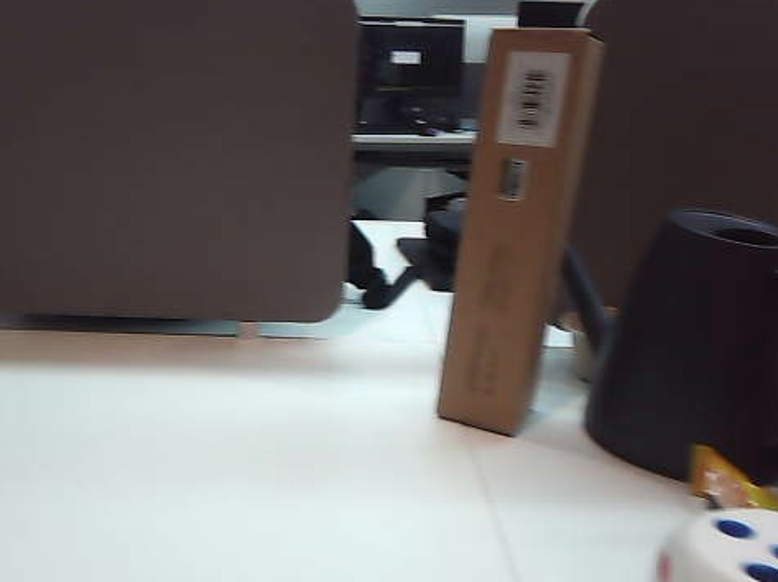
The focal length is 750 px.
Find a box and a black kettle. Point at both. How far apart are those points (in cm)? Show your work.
Box: at (541, 71), depth ≈ 51.0 cm
Black kettle: at (699, 357), depth ≈ 52.0 cm
Gap in the image plane ≈ 22.5 cm
Depth gap = 52.0 - 51.0 = 1.0 cm
Distance = √(gap in the image plane² + depth gap²) = √(22.5² + 1.0²) = 22.5 cm
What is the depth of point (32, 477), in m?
0.52
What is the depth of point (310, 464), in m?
0.55
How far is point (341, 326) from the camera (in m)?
0.85
